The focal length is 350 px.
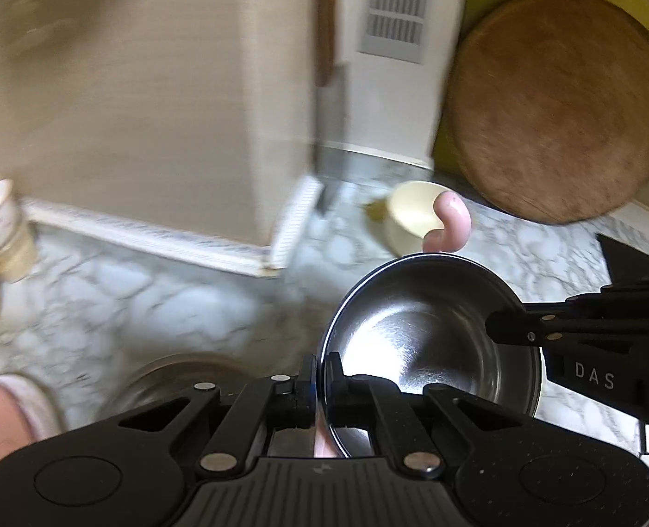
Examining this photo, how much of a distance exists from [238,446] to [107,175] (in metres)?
0.35

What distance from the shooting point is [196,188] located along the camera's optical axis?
0.956ft

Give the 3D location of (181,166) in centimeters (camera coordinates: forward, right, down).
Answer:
(27.6, -12.4, -8.5)

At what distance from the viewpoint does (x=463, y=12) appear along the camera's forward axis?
1.032 ft

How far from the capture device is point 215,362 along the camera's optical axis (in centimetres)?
31.3

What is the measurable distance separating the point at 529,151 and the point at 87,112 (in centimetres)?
54.1

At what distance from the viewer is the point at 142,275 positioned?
38.4 centimetres

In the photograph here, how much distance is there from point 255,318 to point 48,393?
257 mm

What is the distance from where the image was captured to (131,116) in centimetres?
24.3

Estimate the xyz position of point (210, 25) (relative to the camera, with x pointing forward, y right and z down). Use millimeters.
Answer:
(178, -73, -156)

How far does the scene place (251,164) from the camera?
10.19 inches

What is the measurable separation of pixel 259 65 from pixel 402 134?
301mm

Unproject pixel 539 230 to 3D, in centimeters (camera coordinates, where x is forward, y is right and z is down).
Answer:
(48.2, 34.8, -5.6)

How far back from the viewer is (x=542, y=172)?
43.4 centimetres

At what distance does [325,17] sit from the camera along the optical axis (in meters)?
0.28

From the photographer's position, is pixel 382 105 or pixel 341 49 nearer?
pixel 341 49

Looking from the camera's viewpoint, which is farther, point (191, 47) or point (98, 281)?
point (98, 281)

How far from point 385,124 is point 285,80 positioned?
0.756ft

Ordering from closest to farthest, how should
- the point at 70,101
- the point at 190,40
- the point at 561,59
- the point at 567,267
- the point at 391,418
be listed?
the point at 391,418 < the point at 190,40 < the point at 70,101 < the point at 561,59 < the point at 567,267

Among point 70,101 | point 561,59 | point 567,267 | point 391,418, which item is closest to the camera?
point 391,418

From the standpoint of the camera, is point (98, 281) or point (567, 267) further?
point (567, 267)

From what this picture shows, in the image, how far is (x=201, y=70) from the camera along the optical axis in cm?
20.5

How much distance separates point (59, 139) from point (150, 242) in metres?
0.16
